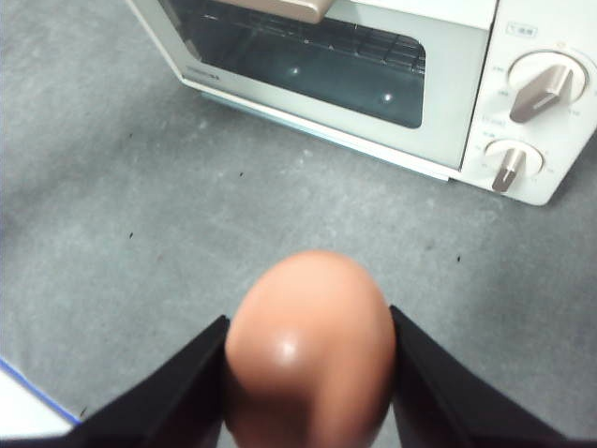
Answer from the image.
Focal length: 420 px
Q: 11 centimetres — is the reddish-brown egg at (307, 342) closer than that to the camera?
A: Yes.
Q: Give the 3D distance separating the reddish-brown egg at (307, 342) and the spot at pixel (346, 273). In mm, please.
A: Straight line: 20 millimetres.
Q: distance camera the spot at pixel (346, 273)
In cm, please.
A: That's 10.2 centimetres.
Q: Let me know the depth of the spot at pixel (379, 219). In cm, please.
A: 36.6 centimetres or so.
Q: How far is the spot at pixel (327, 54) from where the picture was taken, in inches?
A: Maybe 16.8 inches.
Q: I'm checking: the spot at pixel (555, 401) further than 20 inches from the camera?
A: No.
